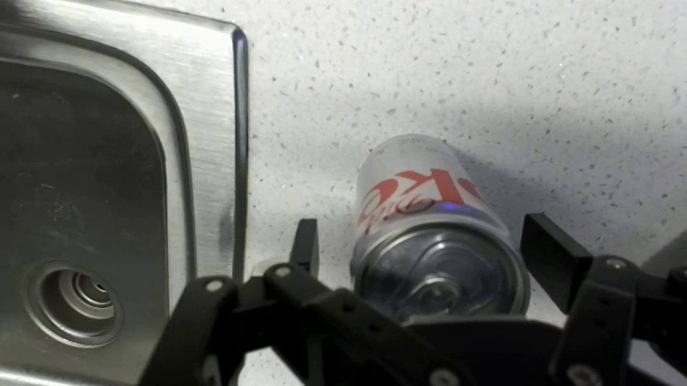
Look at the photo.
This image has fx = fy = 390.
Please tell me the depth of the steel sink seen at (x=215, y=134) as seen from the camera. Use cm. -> 21.9 cm
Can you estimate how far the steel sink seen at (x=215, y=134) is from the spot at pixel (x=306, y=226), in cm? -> 10.3 cm
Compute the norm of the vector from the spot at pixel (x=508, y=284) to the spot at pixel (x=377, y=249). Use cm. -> 4.2 cm
